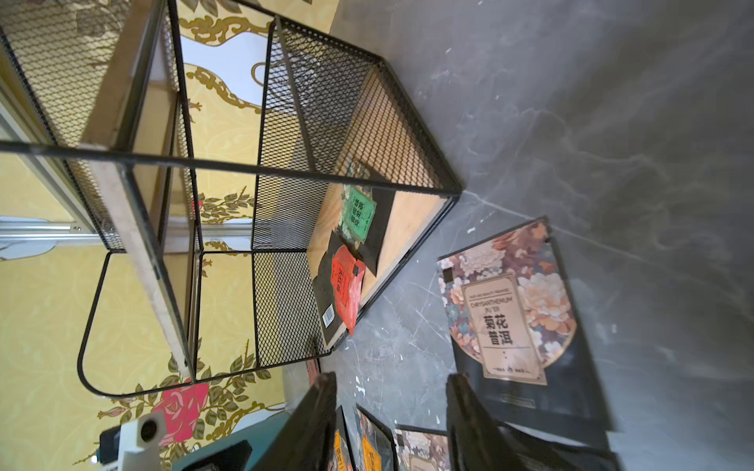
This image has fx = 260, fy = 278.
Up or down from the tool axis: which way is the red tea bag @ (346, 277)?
Down.
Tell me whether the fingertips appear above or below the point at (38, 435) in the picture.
Above.
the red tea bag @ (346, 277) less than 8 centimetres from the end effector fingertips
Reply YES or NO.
NO.
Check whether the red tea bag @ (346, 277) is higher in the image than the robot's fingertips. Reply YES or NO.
YES.
